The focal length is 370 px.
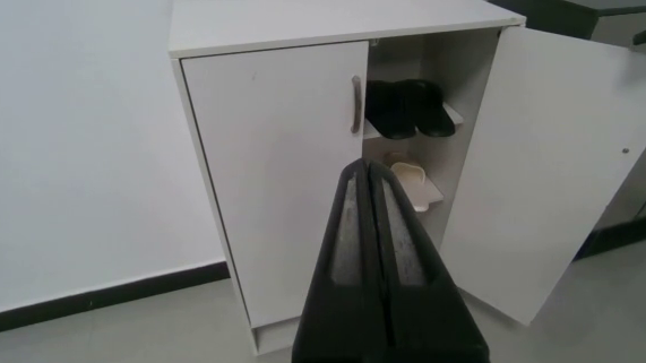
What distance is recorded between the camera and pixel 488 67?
577mm

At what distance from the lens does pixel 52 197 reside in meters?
0.754

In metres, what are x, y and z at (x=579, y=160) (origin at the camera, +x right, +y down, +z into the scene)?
(0.383, -0.032, 0.534)

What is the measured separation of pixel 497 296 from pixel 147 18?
850 millimetres

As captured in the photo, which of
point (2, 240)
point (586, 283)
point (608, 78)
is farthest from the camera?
point (586, 283)

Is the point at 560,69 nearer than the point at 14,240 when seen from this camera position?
Yes

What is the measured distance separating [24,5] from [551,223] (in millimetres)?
893

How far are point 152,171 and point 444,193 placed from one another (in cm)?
61.6

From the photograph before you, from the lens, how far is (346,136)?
0.543 metres

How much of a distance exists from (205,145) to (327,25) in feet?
0.715

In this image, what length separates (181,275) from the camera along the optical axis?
0.972 m

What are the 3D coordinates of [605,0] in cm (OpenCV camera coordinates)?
(47.2, -30.2, 60.1)

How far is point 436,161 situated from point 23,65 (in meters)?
0.764

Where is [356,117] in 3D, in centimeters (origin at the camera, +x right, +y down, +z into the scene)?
(4.8, -9.1, 52.3)

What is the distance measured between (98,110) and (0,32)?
0.162 meters

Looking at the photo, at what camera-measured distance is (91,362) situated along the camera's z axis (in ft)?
2.840

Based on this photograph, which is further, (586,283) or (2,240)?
(586,283)

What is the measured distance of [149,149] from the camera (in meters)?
0.749

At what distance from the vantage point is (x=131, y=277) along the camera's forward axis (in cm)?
93.9

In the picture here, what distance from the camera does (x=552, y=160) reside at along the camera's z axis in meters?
0.561

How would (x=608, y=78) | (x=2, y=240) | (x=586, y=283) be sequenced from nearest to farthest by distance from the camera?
(x=608, y=78), (x=2, y=240), (x=586, y=283)

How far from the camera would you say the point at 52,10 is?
576mm

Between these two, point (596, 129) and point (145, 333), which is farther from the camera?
point (145, 333)
